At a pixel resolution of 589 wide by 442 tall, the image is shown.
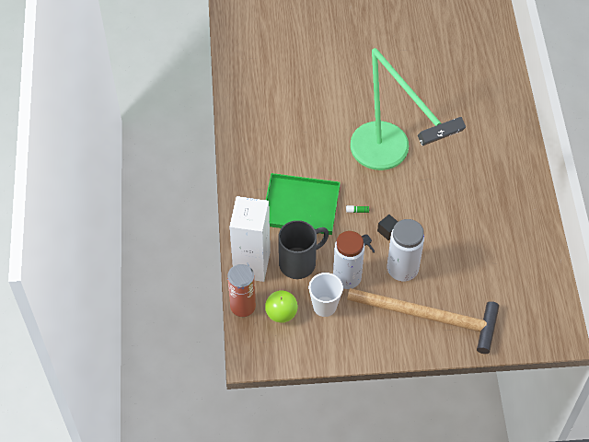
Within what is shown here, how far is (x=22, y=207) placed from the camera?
2077 mm

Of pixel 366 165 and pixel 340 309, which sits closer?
pixel 340 309

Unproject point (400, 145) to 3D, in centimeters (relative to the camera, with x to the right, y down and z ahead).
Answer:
(24.0, -16.9, 271.3)

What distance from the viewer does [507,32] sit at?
2.920 m

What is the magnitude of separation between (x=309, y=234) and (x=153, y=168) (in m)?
1.392

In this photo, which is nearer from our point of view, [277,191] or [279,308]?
[279,308]

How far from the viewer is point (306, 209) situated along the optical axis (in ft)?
8.656

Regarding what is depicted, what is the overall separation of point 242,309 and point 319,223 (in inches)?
11.19

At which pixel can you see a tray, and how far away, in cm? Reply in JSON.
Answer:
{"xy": [302, 201], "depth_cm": 265.0}

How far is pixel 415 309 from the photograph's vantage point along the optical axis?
2481mm

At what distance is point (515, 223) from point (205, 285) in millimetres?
1230

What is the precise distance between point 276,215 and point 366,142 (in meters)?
0.277

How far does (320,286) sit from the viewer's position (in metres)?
2.491

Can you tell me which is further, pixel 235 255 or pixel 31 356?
pixel 31 356

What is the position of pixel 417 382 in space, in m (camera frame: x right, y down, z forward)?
(0.349, 0.459, 3.416)

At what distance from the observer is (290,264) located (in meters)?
2.502

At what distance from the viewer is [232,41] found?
2901 millimetres

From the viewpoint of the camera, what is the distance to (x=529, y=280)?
254.7 centimetres
